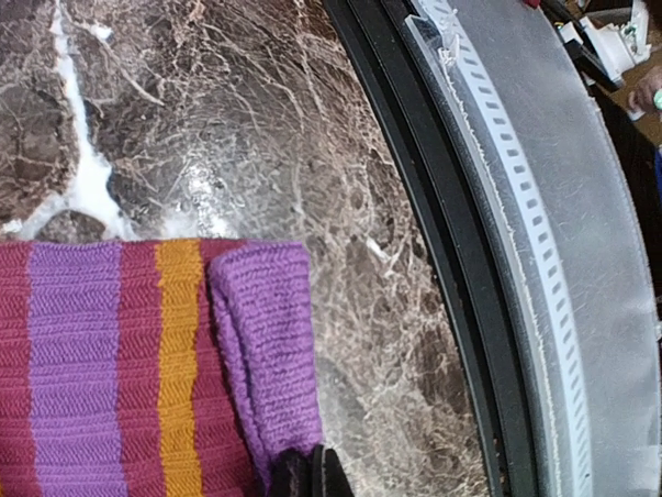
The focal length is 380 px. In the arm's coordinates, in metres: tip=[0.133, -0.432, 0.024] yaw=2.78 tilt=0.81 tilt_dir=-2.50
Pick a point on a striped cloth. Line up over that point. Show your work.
Striped cloth: at (99, 417)
Going straight down, the gripper lands at: (294, 457)
Offset right in the picture ≈ -0.054 m
Offset up in the picture ≈ 0.015 m
Picture right, in the arm's axes = (cos(yaw), sin(yaw)) = (cos(2.78), sin(2.78)) = (-0.935, 0.354)
Picture up, in the arm's axes = (-sin(yaw), cos(yaw)) = (-0.354, -0.935)
Move = offset right × picture right + offset up × picture up = -0.054 × (-0.935, 0.354) + 0.015 × (-0.354, -0.935) = (0.045, -0.033) m
Goal = tip + move = (0.133, -0.432) + (0.045, -0.033) = (0.178, -0.465) m
Length of the move = √(0.045² + (-0.033)²) = 0.056 m
Lined up before moving (within 0.02 m)? 0.056 ≥ 0.02, so no
